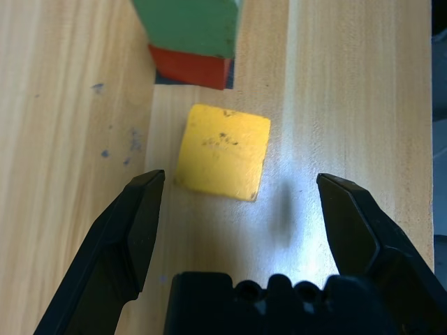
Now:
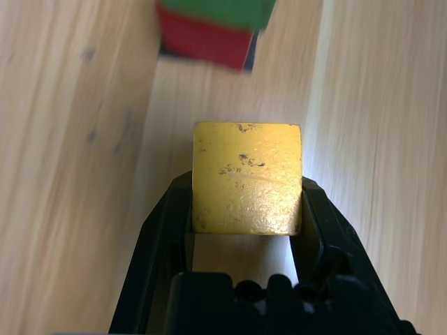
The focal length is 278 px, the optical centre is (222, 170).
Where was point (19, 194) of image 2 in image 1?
[50, 207]
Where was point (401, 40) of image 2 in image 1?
[357, 48]
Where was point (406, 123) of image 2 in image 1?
[370, 116]
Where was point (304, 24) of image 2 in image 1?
[273, 43]
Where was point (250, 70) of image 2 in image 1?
[231, 86]
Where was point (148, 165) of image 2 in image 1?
hidden
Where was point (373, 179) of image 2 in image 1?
[345, 167]
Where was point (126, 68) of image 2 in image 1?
[129, 96]
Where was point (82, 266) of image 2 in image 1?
hidden
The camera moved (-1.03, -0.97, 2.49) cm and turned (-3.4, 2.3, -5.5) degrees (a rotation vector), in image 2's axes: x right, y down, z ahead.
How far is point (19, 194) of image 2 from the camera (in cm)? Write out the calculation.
Match in image 1: (50, 207)
Lens distortion: small
Corrected for the turn = (50, 207) rotated by (3.4, -2.3, 5.5) degrees = (33, 174)
Parallax in y = 174 − 194 = -20 px
Pixels from centre = 174 − 170 = 4 px
Depth = (focal length × move down − pixels from centre × move ahead) / parallax = (278 × (-0.97) − 4 × 2.49) / (-20) = (-269.66 − 9.96) / (-20) = -279.62 / (-20) = 14.0 cm
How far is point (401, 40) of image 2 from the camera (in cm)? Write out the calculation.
Match in image 1: (357, 48)
Lens distortion: small
Corrected for the turn = (357, 48) rotated by (3.4, -2.3, 5.5) degrees = (359, 44)
Parallax in x = 359 − 401 = -42 px
Pixels from centre = 359 − 222 = 137 px
Depth = (focal length × move right − pixels from centre × move ahead) / parallax = (278 × (-1.03) − 137 × 2.49) / (-42) = (-286.34 − 341.13) / (-42) = -627.47 / (-42) = 14.9 cm
